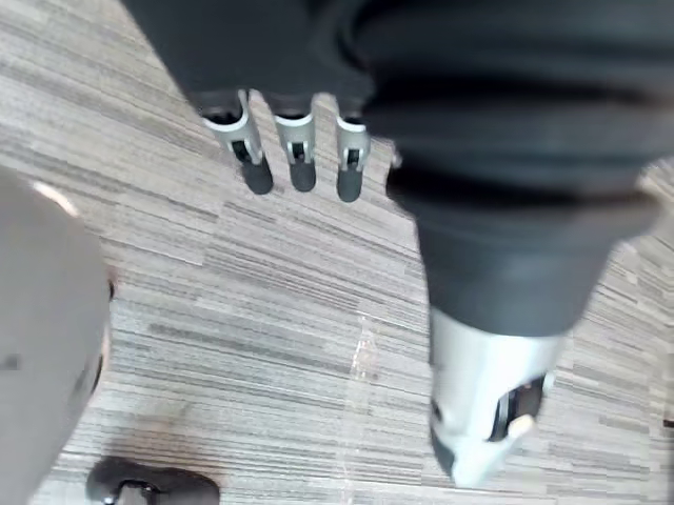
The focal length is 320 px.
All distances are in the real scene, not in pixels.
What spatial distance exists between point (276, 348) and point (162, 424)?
198 mm

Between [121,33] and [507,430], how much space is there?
737 mm

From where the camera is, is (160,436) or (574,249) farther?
(160,436)

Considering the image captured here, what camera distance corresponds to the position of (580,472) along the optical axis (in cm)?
82.4

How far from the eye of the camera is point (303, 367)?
58.0 cm

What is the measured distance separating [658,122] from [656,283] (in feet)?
4.876

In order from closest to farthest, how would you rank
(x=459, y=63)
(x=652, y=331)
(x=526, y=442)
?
1. (x=459, y=63)
2. (x=526, y=442)
3. (x=652, y=331)

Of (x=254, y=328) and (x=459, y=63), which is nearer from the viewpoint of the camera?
(x=459, y=63)

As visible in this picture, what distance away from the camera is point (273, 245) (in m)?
0.583

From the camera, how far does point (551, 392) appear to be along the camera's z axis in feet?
2.691

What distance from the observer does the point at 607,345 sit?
93.3 cm

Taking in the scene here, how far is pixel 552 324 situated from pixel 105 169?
2.011 feet

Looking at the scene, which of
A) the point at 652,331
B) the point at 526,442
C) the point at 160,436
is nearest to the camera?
the point at 160,436

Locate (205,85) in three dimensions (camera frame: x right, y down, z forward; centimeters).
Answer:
(-4.9, -6.2, 11.2)

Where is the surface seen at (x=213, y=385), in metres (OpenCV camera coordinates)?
(-0.214, 0.200, 0.519)

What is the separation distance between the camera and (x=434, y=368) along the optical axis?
115 mm

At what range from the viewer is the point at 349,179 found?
0.195 meters

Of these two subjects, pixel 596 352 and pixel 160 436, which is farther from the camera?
pixel 596 352

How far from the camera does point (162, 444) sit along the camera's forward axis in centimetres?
48.3

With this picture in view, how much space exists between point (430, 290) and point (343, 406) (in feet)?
1.943

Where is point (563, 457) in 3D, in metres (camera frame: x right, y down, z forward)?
(0.559, 0.496, 0.808)

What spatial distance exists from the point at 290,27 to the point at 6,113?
61.9 centimetres

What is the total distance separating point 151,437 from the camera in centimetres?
47.9
